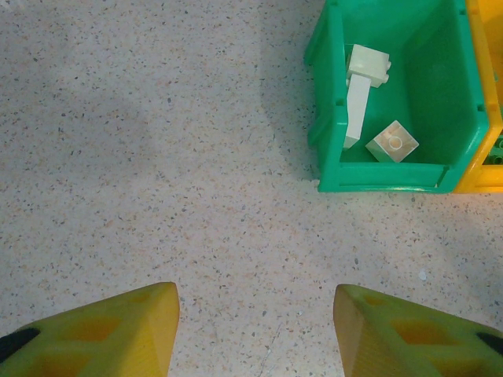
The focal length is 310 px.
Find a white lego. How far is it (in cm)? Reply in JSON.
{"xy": [394, 144], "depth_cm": 28.1}
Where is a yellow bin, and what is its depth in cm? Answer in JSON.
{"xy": [481, 178], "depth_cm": 26.1}
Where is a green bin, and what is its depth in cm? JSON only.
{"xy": [432, 93], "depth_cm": 27.5}
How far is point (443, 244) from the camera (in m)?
0.29
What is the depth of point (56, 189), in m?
0.27
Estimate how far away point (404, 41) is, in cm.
31.3
